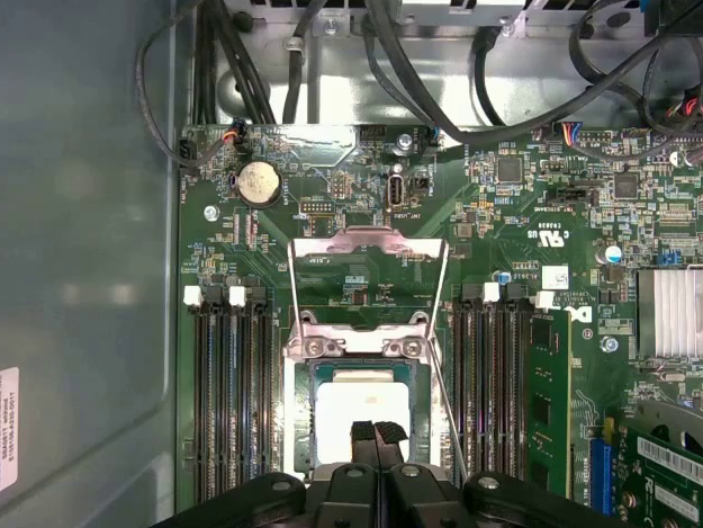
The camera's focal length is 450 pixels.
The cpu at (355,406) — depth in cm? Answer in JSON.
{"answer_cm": 20.7}
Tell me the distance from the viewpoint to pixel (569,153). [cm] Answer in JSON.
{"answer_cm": 22.2}
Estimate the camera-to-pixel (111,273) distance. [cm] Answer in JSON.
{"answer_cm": 16.1}
